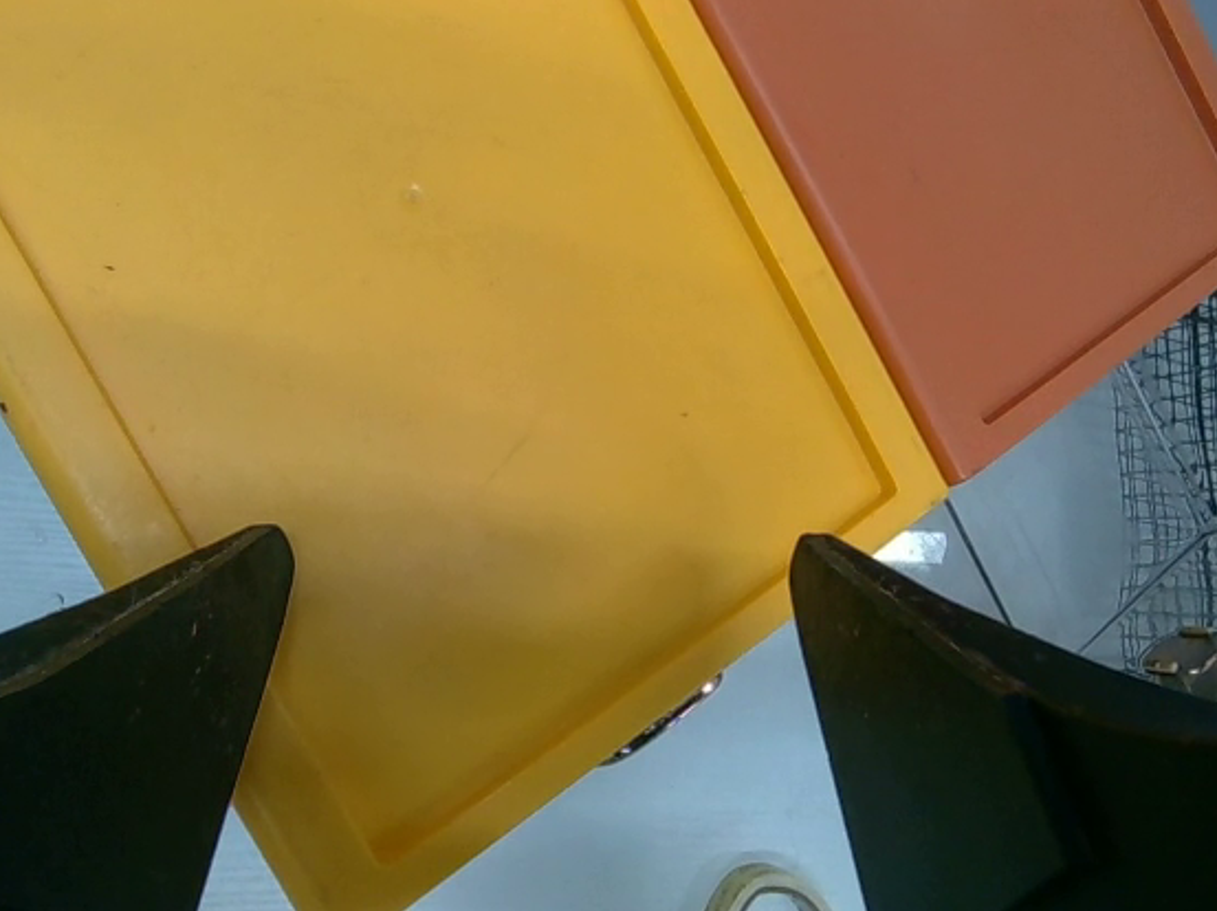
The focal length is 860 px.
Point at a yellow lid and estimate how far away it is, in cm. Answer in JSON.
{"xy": [342, 225], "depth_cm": 16.1}
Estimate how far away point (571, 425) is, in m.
0.171
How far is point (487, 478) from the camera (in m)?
0.164
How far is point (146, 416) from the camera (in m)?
0.145
